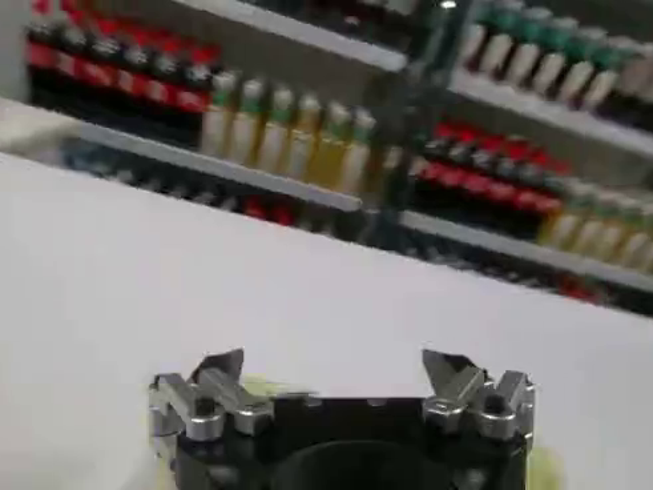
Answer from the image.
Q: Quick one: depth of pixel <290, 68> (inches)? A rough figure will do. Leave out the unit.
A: 52
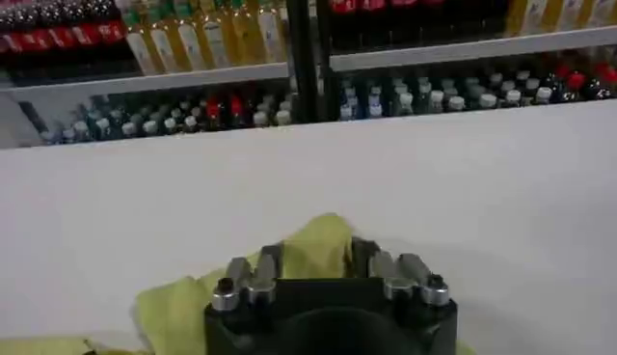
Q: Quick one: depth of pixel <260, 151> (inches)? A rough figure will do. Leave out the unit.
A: 12
